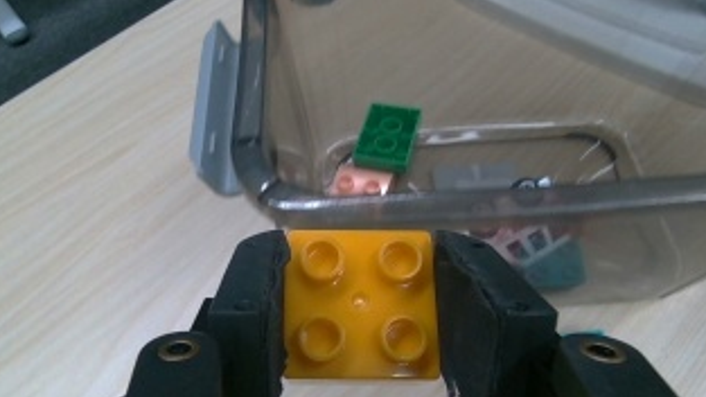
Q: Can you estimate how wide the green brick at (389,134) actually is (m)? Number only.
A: 0.032
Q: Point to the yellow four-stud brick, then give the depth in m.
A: (359,307), 0.106 m
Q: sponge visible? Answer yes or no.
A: No
